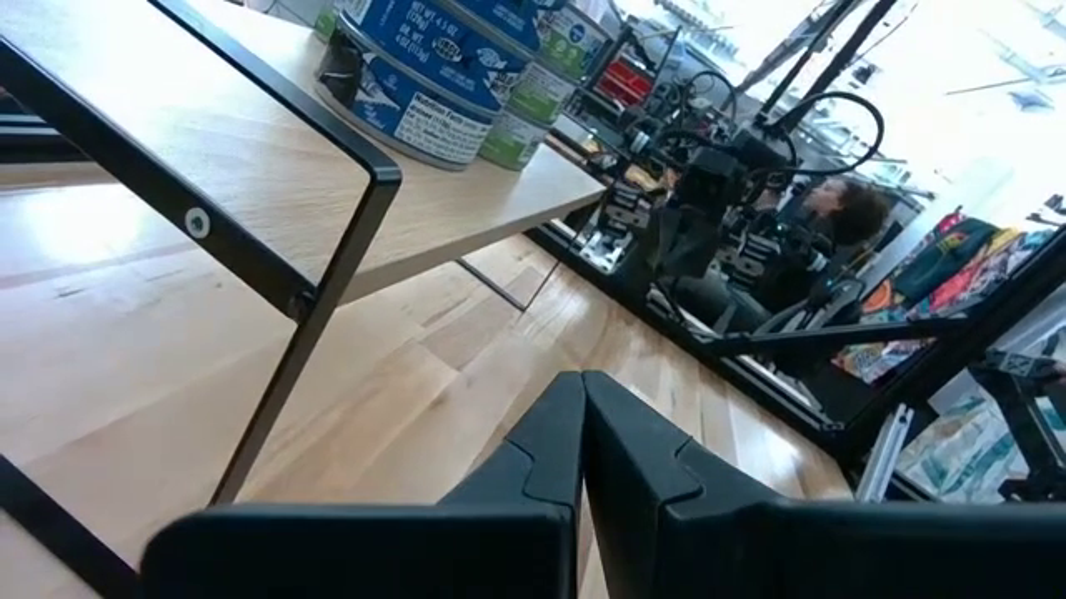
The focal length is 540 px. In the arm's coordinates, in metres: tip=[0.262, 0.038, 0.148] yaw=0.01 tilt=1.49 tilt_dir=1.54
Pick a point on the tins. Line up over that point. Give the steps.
Tins: at (437, 75)
Going straight down, the gripper lands: below the picture
Offset right in the picture: about -0.074 m
Offset up in the picture: about 0.153 m
Picture right, in the arm's axes = (cos(yaw), sin(yaw)) = (cos(0.01), sin(0.01)) = (1.000, 0.010)
Picture up, in the arm's axes = (-sin(yaw), cos(yaw)) = (-0.010, 1.000)
Move = offset right * picture right + offset up * picture up = -0.074 * (1.000, 0.010) + 0.153 * (-0.010, 1.000) = (-0.076, 0.152) m
Goal = tip + move = (0.262, 0.038) + (-0.076, 0.152) = (0.186, 0.190) m
Distance to move = sqrt((-0.076)^2 + 0.152^2) = 0.170 m
Lined up already (within 0.02 m)? 0.170 >= 0.02, so no
